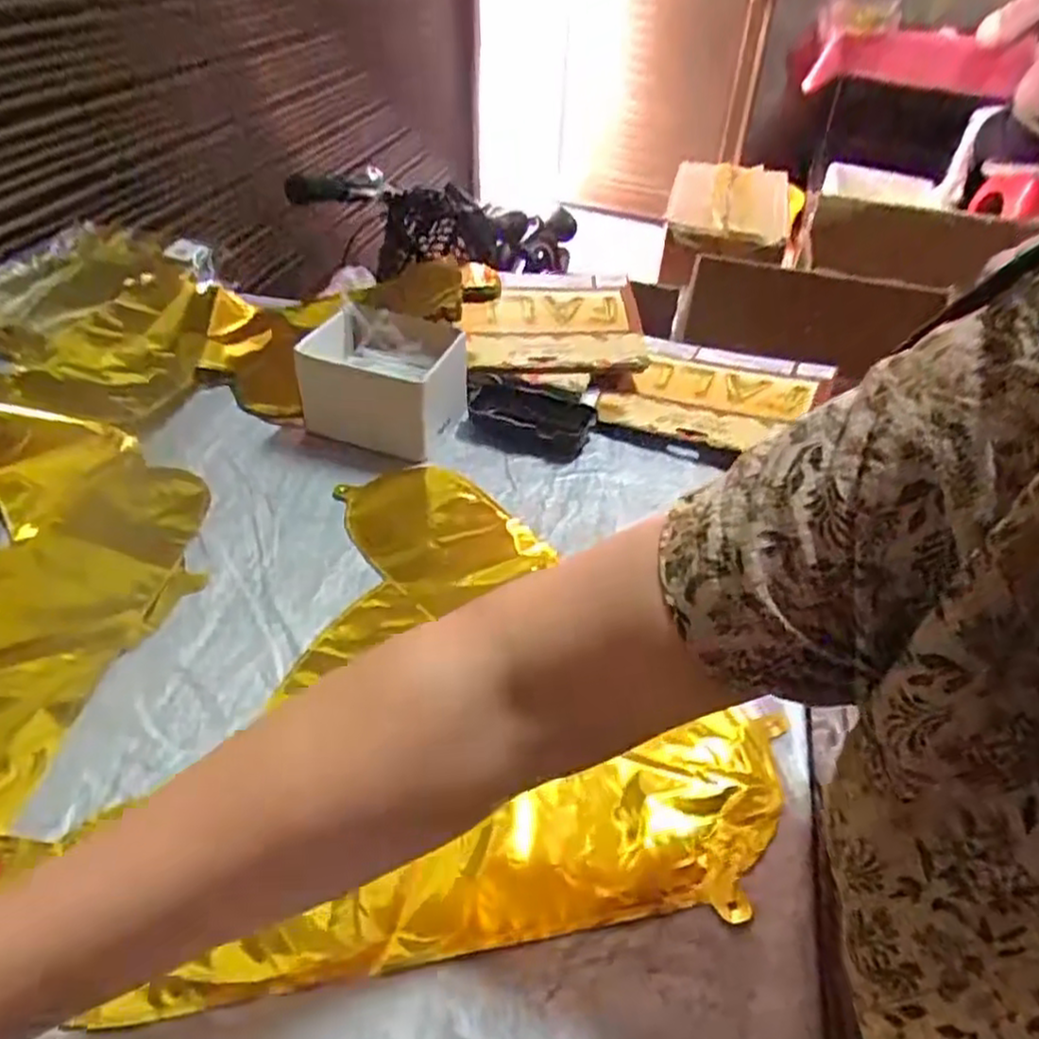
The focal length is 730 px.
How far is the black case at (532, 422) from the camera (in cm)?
63.4
